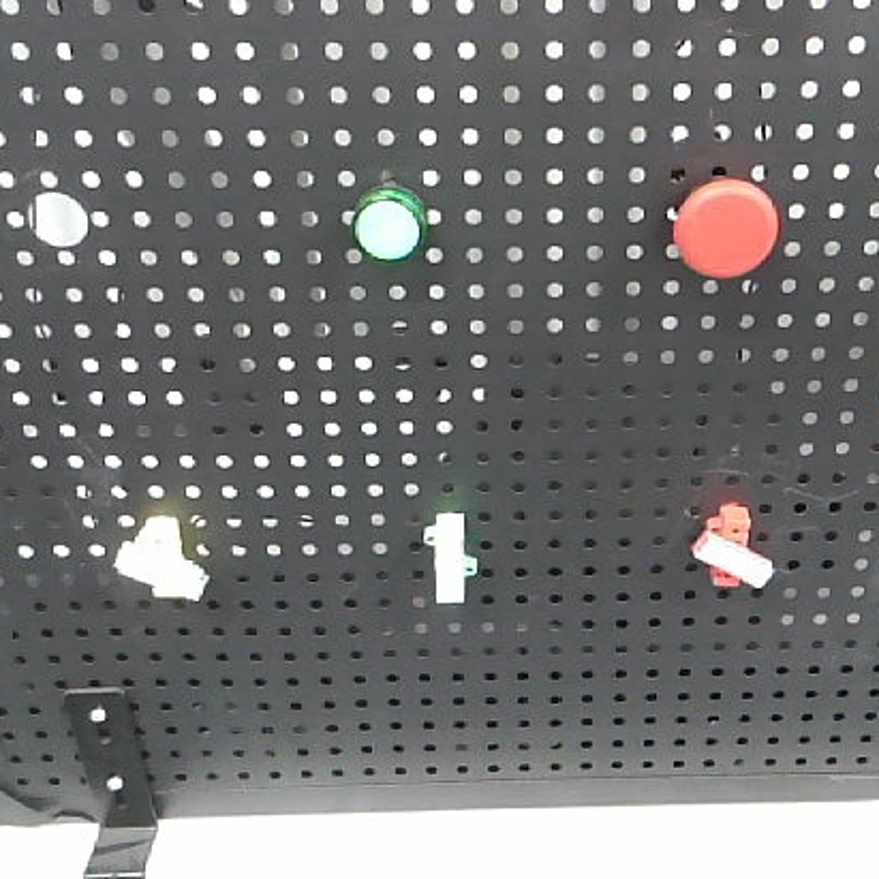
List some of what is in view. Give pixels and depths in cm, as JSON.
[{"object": "green round push button", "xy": [390, 223], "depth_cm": 39.4}, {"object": "black perforated pegboard panel", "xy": [343, 315], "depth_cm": 42.3}]
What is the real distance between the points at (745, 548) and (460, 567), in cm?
12.6
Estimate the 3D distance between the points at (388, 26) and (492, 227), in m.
0.08
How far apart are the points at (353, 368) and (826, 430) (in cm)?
20.4
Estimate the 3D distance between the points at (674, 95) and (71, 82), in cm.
22.1
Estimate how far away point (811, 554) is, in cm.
48.7
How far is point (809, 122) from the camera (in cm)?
39.6
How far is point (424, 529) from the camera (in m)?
0.47
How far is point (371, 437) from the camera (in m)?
0.45
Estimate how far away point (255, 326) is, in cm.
42.5
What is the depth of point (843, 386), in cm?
44.7
